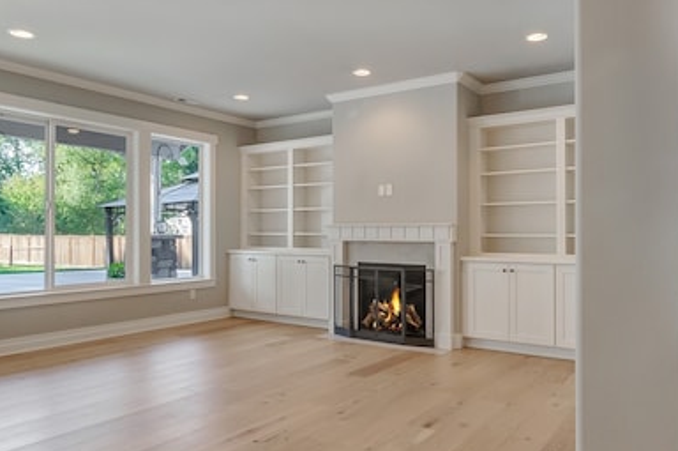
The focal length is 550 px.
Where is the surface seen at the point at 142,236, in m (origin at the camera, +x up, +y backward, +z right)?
(-0.14, -6.42, -2.26)

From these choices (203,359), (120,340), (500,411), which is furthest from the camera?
(120,340)

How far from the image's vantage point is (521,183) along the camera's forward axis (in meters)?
5.72

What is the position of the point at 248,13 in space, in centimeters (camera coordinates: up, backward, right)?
(150, -413, -65)

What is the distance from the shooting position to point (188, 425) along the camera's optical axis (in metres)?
3.06

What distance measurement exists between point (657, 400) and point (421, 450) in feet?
6.21

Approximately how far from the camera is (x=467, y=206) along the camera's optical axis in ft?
18.4

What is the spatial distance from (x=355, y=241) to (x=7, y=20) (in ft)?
11.8

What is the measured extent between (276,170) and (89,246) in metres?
2.65

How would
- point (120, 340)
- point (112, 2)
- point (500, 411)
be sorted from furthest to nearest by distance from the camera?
point (120, 340), point (112, 2), point (500, 411)

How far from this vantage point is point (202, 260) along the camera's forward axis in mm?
7272

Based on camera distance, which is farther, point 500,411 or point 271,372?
point 271,372

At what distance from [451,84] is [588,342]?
4812 mm

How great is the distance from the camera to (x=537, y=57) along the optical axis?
5038mm

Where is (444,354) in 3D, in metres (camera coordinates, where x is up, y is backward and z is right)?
(-1.22, -5.07, 0.99)

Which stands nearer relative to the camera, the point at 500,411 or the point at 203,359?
the point at 500,411

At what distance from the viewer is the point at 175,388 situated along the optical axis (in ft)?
12.7

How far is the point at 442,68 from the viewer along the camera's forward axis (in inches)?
211

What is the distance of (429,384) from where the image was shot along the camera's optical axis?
3.96m

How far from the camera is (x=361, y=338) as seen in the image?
5800 millimetres

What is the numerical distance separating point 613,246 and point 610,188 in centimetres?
11

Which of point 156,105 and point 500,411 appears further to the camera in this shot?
point 156,105

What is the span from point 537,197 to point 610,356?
4.86m
